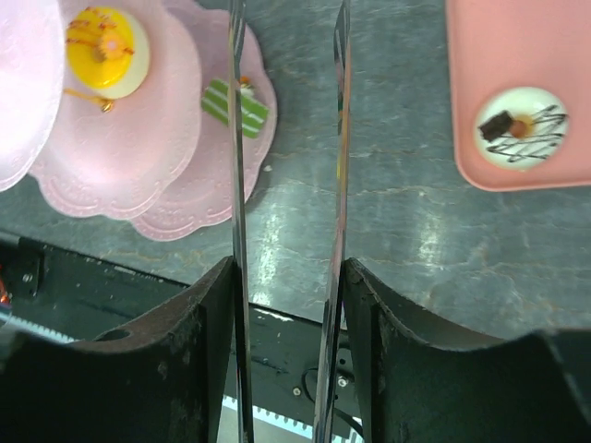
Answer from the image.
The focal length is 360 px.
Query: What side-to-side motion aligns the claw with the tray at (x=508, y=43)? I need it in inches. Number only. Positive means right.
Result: +7.5
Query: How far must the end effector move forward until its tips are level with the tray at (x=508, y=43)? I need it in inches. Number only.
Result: 9.2
